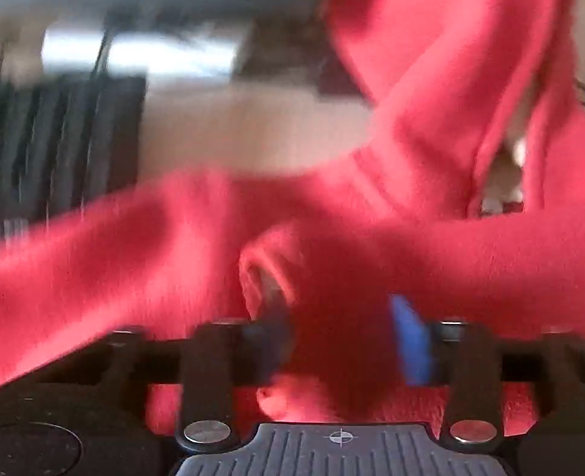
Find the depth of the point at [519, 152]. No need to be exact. Depth: 9 in.
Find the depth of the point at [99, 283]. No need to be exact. Depth: 7 in.
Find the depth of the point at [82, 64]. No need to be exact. Depth: 12 in.
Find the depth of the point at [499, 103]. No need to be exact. Depth: 9 in.
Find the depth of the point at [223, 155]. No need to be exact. Depth: 11 in.
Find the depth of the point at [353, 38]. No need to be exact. Depth: 10 in.
